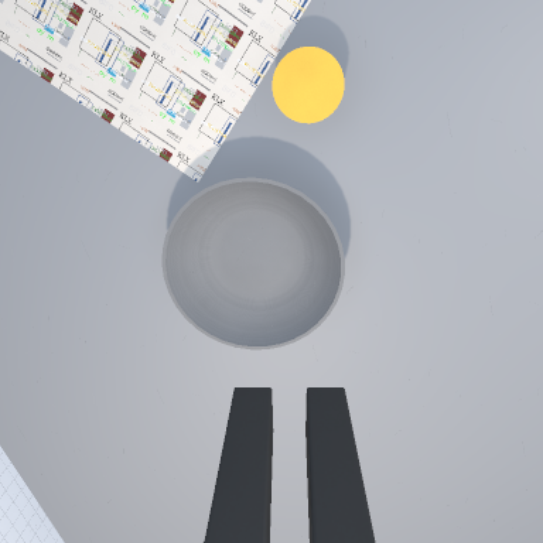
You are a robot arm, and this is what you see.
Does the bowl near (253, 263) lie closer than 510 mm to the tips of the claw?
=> yes
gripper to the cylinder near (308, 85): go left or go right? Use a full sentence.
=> Aligning the TCP with the cylinder near (308, 85) requires a shift to the right.
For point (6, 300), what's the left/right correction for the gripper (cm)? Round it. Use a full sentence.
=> Lining my fingers up with point (6, 300) takes a sideways move of 26 cm left.
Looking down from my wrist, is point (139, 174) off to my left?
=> yes
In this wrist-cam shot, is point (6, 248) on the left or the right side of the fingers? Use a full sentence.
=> To line up with point (6, 248), the gripper must shift left.
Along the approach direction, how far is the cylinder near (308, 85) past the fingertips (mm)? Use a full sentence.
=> To be level with the cylinder near (308, 85), the gripper must still advance 291 mm.
